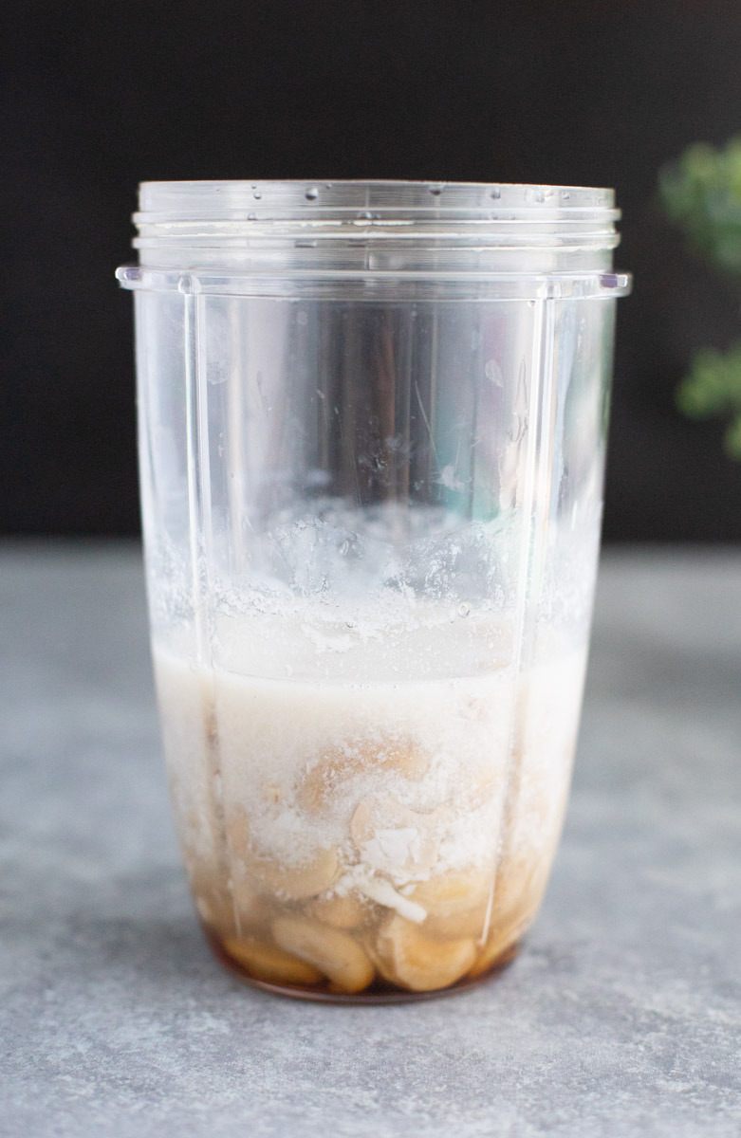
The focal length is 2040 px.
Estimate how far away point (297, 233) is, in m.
0.376
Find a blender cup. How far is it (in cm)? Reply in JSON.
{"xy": [374, 557], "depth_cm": 38.0}
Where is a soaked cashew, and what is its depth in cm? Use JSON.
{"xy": [352, 766], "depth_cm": 38.7}
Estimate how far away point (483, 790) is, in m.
0.395
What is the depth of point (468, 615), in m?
0.386
